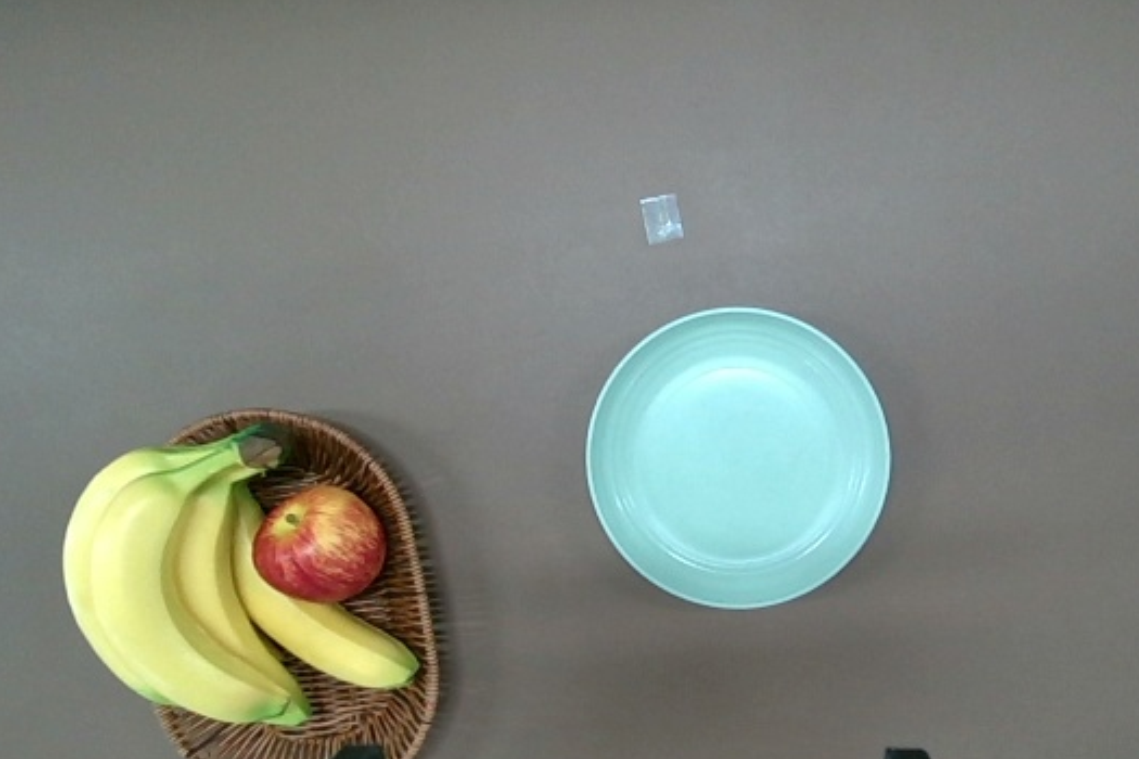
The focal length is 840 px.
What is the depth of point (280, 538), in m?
0.524
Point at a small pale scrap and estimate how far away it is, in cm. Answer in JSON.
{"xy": [656, 209], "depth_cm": 56.1}
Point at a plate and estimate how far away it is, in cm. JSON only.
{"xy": [738, 443], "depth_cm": 56.7}
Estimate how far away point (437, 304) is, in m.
0.574
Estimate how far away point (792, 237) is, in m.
0.558
